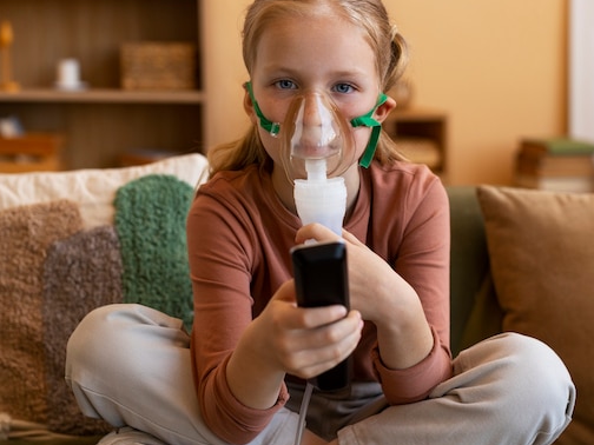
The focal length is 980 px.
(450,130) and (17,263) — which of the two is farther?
(450,130)

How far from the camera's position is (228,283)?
52.8 inches

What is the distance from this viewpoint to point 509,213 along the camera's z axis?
1.65 metres

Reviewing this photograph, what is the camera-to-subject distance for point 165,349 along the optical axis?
1.38 meters

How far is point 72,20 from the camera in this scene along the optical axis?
405 centimetres

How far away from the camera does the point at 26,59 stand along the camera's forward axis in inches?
160

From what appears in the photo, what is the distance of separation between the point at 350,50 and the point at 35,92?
274 cm

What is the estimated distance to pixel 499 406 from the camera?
1220mm

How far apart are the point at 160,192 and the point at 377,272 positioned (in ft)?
2.13

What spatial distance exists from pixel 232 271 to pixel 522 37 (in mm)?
2991

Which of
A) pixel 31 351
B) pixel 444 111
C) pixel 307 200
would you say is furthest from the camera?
pixel 444 111

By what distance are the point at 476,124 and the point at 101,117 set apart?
1.57 meters

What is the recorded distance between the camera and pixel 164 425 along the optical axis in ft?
4.35

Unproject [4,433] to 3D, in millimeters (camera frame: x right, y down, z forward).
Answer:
(-460, 332, 1554)

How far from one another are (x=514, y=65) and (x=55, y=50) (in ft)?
6.24

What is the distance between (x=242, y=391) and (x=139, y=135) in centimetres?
302

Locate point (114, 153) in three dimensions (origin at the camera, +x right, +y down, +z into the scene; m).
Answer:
(-0.76, -0.29, 4.12)

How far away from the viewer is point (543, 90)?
4069mm

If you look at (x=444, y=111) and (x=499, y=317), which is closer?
(x=499, y=317)

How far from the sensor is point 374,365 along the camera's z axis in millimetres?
1338

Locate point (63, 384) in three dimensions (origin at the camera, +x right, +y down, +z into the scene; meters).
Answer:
(-0.37, 0.26, 1.58)

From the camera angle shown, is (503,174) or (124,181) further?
(503,174)

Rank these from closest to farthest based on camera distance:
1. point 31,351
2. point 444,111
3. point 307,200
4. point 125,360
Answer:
point 307,200, point 125,360, point 31,351, point 444,111
